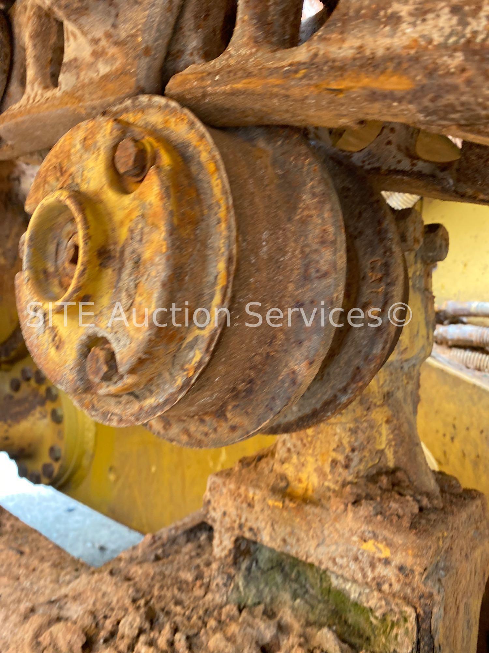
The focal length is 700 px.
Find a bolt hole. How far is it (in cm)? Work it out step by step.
Position in the image: (101, 362)
Opposite edges: (97, 338), (105, 382)
Size in the image = √((105 - 97)² + (382 - 338)²) = 45 px
True size ≈ 2.8 cm
Depth = focal length · true size / size in the image = 700 · 2.8 / 45 = 43.6 cm
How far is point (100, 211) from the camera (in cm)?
44.0
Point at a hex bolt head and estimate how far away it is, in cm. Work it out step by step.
Position in the image: (131, 159)
Opposite edges: (125, 138), (137, 181)
Size in the image = √((137 - 125)² + (181 - 138)²) = 45 px
True size ≈ 2.7 cm
Depth = focal length · true size / size in the image = 700 · 2.7 / 45 = 42.0 cm
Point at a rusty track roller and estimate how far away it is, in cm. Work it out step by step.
Position in the image: (193, 258)
Opposite edges: (26, 242), (402, 299)
Size in the image = √((402 - 26)² + (299 - 242)²) = 380 px
True size ≈ 24.4 cm
Depth = focal length · true size / size in the image = 700 · 24.4 / 380 = 44.9 cm
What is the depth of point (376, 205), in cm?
54.5
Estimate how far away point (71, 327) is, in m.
0.460
